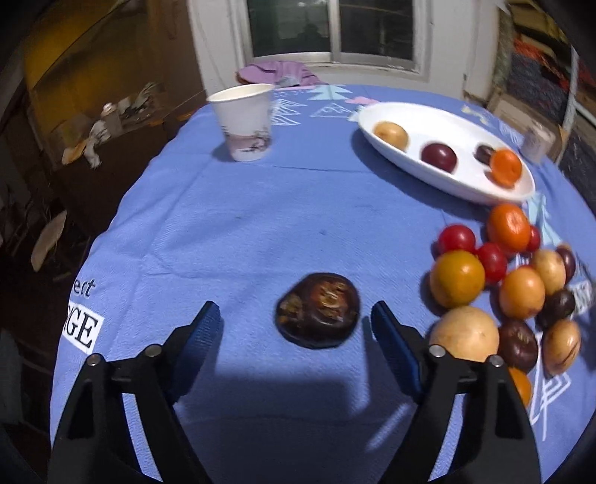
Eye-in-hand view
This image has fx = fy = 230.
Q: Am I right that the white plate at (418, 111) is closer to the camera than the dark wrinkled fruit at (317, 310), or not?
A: No.
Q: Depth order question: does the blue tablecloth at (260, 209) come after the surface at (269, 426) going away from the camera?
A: Yes.
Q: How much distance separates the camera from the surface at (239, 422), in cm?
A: 9.2cm.
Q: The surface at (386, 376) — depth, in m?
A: 0.103m.
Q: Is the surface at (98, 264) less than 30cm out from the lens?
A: Yes.
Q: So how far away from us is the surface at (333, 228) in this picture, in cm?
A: 17.4cm.
